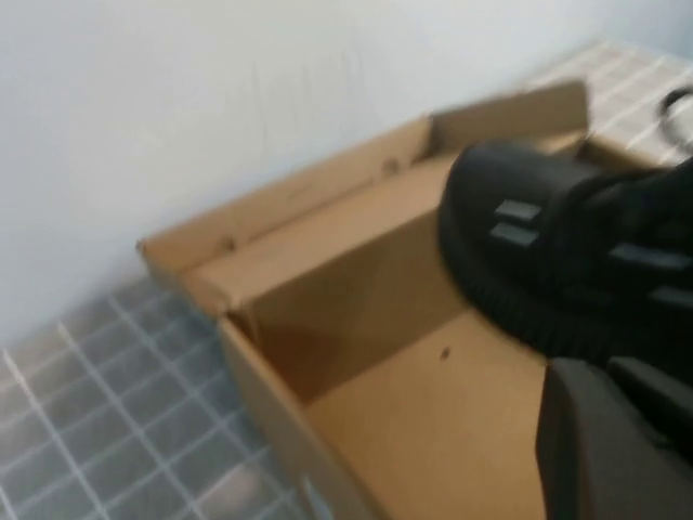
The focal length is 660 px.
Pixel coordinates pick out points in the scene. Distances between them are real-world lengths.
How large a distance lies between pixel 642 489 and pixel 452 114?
1.950ft

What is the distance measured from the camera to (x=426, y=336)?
52.9 cm

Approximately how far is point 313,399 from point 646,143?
480 mm

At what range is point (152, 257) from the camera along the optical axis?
0.57m

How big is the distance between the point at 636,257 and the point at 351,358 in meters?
0.27

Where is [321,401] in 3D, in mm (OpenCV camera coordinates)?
(-16, 95, 489)

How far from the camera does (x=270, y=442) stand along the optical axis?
45.5 centimetres

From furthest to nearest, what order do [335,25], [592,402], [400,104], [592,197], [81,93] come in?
1. [400,104]
2. [335,25]
3. [81,93]
4. [592,197]
5. [592,402]

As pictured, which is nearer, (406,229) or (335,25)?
(406,229)

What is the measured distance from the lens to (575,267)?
0.835ft

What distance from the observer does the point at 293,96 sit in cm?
62.4

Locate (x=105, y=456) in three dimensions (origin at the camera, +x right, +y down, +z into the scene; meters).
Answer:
(-0.173, 0.133, 0.482)

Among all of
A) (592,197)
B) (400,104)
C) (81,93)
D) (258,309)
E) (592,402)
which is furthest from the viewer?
(400,104)

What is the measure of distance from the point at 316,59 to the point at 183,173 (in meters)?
0.17

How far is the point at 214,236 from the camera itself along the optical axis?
615 mm

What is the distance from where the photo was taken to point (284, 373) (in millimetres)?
447

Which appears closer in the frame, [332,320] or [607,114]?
[332,320]

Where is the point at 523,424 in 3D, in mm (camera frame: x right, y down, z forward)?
(127, 105, 465)

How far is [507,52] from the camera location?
0.79 metres

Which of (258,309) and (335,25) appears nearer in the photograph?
(258,309)

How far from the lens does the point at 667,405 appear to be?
3.56 inches

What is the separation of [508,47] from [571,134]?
0.32 m

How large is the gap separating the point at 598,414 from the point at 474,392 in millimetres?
412
